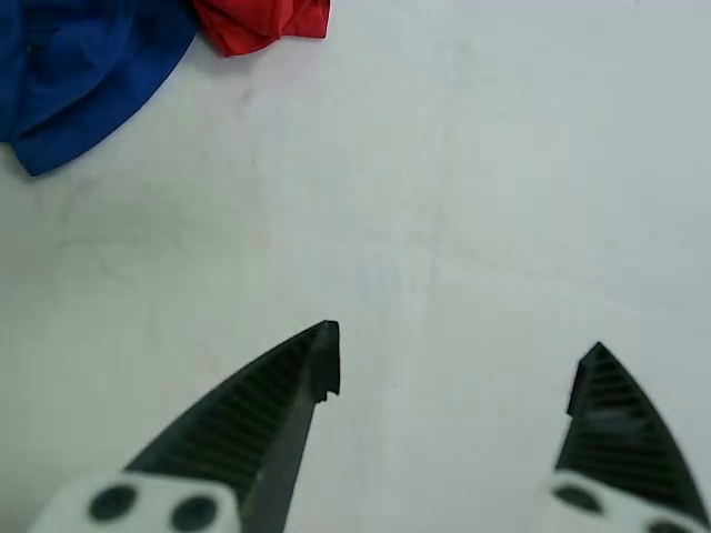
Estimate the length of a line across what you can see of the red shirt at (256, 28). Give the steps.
Physical span ≈ 7.1 cm
Opposite edges: (202, 28), (327, 28)
Span in the image = 327 - 202 = 125 px
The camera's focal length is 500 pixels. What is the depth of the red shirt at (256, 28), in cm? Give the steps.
Depth = focal length × physical span / span in the image = 500 × 7.1 / 125 = 28.4 cm
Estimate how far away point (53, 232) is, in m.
0.26
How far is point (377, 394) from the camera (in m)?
0.28
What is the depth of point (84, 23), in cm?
27.1
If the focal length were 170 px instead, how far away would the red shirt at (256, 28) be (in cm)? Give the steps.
Depth = focal length × physical span / span in the image = 170 × 7.1 / 125 = 9.7 cm
